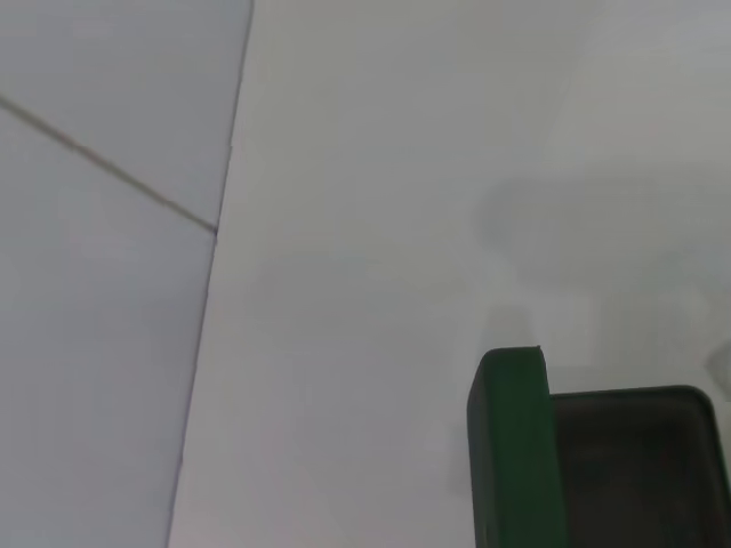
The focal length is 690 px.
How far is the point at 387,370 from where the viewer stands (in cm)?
33.3

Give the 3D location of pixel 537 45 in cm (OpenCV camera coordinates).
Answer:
(9.1, -11.9, 35.7)

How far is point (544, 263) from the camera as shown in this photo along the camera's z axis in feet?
1.018

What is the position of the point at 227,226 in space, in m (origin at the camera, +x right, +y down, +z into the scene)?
(-0.081, -0.032, 0.431)

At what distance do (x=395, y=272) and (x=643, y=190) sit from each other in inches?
4.74

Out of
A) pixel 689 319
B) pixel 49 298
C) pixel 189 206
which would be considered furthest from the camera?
pixel 189 206

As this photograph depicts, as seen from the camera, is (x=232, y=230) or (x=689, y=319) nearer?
(x=689, y=319)

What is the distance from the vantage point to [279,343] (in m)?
0.375

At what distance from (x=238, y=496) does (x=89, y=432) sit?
80 mm

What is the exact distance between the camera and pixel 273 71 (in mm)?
466

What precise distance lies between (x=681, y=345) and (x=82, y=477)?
0.873 ft

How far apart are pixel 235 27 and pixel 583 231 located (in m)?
0.295

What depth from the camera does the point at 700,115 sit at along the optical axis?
298 millimetres

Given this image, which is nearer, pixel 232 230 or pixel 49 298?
pixel 49 298

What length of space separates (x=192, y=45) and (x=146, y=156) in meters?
0.093

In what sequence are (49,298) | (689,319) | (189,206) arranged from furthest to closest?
(189,206)
(49,298)
(689,319)

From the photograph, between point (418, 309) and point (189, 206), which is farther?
point (189, 206)

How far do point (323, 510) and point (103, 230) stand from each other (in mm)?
179

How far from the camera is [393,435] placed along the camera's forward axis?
0.318 metres

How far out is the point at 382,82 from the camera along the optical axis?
40.8cm

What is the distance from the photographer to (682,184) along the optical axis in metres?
0.291

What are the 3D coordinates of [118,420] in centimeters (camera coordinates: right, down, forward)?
(-11.9, 7.1, 34.8)

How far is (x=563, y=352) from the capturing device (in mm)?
292
